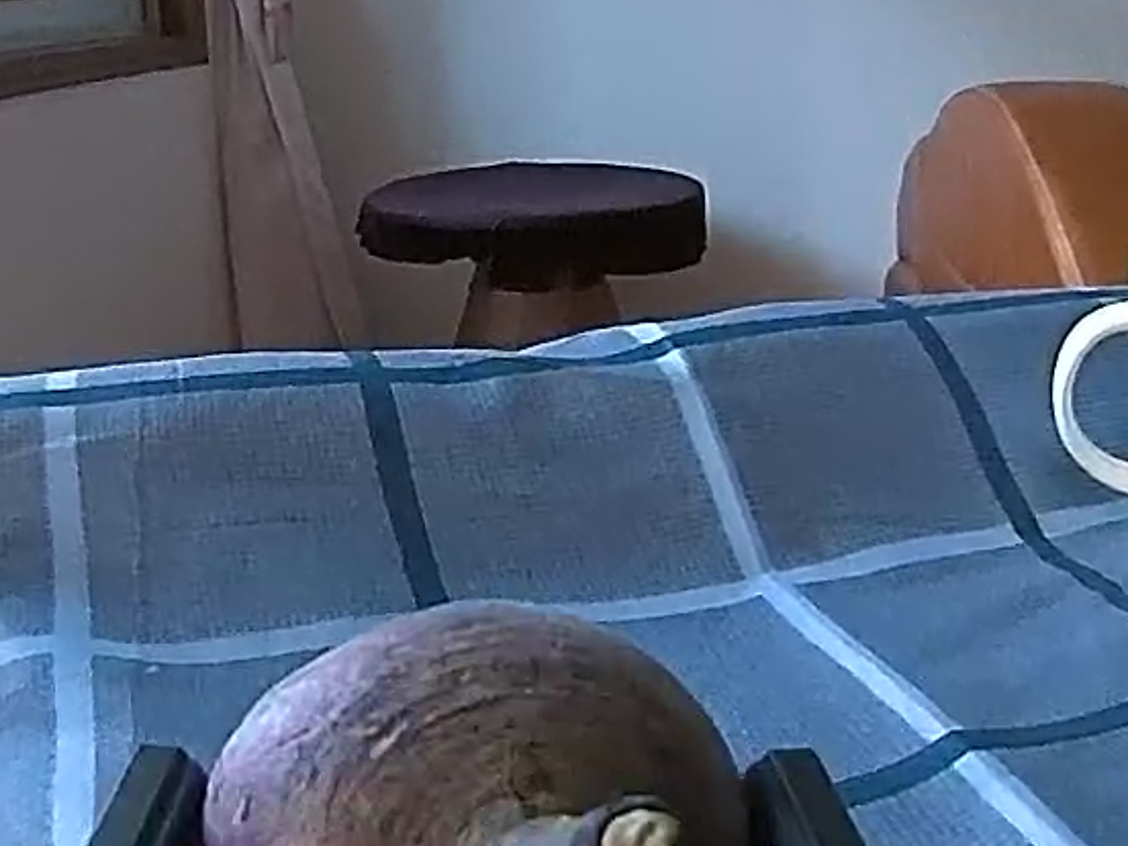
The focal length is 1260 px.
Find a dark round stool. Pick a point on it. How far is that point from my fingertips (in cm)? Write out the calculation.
Where the fingertips would meet: at (460, 778), depth ≈ 13.1 cm
Dark round stool: at (548, 236), depth ≈ 207.5 cm
Forward = object depth - fingertip depth = 207.5 - 13.1 = 194.4 cm
Right of the fingertips ≈ 14.3 cm
Down from the fingertips ≈ -39.2 cm
Distance = √(forward² + right² + down²) = √(194.4² + 14.3² + (-39.2)²) = 198.8 cm
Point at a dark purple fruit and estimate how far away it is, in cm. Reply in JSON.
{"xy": [468, 834], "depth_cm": 9.3}
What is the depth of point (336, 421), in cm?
40.4
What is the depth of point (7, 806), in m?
0.281
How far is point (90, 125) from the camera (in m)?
2.031
